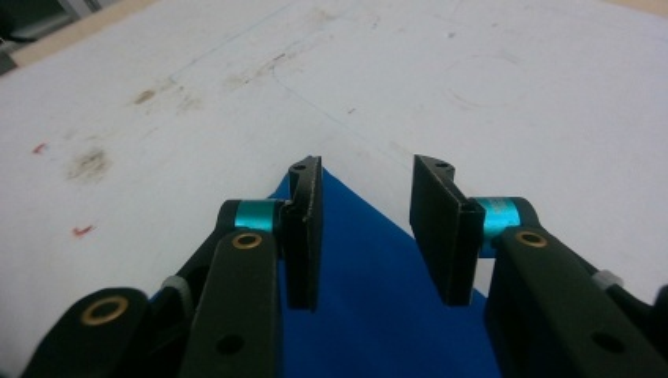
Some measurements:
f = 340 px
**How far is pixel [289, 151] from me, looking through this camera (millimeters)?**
205 mm

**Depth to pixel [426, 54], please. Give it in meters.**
0.239 m

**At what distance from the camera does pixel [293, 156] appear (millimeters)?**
202 mm

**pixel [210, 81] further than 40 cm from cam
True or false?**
false

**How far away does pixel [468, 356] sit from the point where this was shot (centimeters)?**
12.5 cm

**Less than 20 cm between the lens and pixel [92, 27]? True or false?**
false

